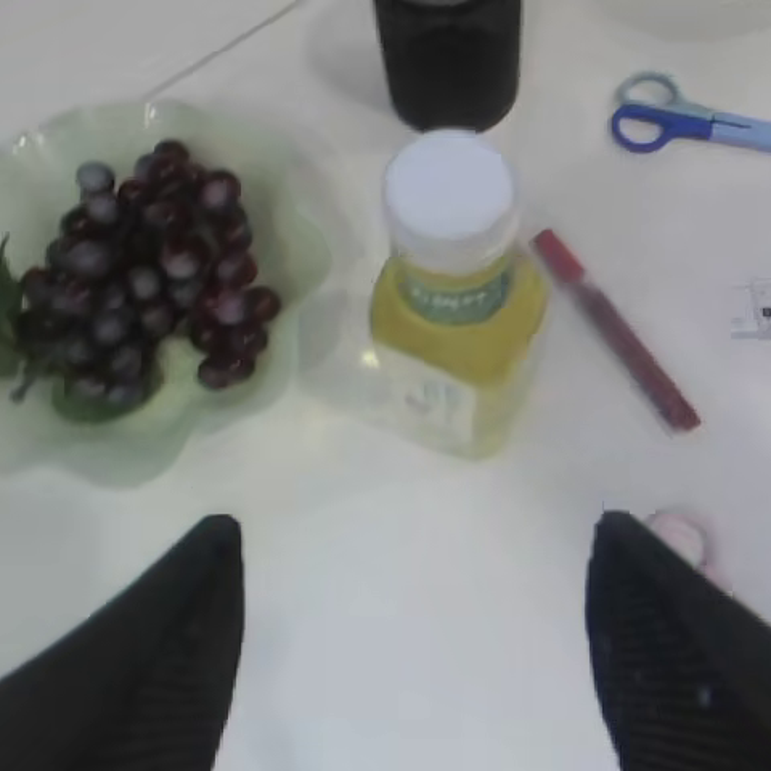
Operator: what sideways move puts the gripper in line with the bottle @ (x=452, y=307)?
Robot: right by 0.6 inches
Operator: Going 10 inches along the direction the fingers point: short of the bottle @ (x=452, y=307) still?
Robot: no
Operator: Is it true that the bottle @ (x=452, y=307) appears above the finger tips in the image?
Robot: yes
